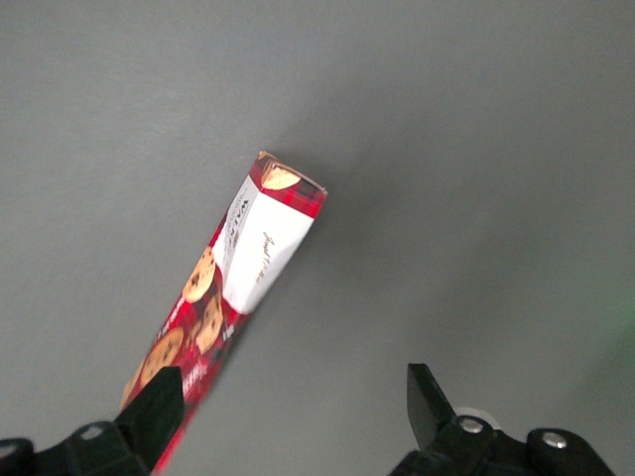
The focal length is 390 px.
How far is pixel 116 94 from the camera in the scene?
0.952ft

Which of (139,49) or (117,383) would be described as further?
(117,383)

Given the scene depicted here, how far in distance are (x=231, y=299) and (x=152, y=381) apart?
131mm

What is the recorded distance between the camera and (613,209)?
399 mm

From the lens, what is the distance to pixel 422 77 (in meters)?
0.327

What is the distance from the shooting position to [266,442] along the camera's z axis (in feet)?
1.301

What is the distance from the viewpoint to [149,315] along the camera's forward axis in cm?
33.9

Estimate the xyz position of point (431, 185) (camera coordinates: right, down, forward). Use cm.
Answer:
(10.2, -5.3, 35.5)

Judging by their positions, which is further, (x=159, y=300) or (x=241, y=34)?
(x=159, y=300)

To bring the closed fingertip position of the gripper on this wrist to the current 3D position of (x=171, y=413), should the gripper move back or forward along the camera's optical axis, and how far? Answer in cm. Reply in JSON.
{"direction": "back", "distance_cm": 2.7}

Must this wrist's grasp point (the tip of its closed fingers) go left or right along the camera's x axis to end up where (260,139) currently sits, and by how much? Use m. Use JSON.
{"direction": "left", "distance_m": 0.037}

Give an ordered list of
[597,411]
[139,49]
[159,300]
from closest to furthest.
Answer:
[139,49], [159,300], [597,411]

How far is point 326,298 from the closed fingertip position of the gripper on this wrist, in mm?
204

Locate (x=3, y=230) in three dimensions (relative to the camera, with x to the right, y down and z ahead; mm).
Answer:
(-249, -10, 301)

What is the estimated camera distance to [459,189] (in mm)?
361

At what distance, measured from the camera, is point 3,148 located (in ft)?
0.940

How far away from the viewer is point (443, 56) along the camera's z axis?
0.325m

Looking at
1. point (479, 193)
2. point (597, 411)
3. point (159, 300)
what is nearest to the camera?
point (159, 300)

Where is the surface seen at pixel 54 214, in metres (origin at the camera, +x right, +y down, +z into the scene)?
(-0.212, -0.023, 0.304)

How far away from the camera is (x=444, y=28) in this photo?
1.049 ft

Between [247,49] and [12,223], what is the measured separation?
23.0cm

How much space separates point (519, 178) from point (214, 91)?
0.289 meters

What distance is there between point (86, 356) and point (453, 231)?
35.6 centimetres

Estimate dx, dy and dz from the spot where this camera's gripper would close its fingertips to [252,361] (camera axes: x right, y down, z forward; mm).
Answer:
(-53, 61, 206)

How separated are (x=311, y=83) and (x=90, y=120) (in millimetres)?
173

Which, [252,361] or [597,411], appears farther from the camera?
[597,411]

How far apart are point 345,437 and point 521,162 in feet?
1.099
